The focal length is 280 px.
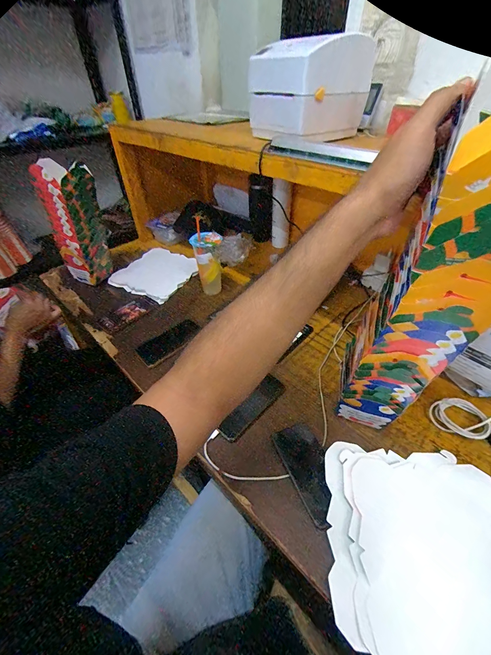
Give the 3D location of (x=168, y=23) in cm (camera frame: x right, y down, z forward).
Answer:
(-28.6, -112.7, 105.0)

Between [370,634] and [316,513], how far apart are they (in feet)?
0.437

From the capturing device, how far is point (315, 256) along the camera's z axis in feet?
0.944

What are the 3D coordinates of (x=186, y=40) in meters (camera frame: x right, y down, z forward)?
(-0.221, -1.070, 1.059)

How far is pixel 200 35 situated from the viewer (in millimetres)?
1044

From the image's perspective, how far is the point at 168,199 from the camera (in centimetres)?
118.2

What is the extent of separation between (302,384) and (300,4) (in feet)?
7.471

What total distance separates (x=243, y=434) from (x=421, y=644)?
0.343 meters

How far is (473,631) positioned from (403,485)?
0.164 meters

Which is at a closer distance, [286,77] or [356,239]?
[356,239]

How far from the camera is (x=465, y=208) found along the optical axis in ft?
0.815

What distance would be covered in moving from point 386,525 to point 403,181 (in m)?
0.465

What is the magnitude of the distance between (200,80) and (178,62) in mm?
95

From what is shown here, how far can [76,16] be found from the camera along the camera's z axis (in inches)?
47.41

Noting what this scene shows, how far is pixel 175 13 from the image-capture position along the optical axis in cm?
102.4

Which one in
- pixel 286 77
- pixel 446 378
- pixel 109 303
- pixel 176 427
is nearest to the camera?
pixel 176 427

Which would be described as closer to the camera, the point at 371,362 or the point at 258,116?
the point at 371,362

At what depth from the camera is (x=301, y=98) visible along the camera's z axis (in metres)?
0.539

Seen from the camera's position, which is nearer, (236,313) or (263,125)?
(236,313)

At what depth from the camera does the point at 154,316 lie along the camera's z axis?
0.813 meters

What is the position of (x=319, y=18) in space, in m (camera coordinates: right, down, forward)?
(0.448, -1.877, 1.724)

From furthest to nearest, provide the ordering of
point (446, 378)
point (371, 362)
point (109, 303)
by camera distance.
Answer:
point (109, 303), point (446, 378), point (371, 362)

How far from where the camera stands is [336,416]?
56.6 centimetres
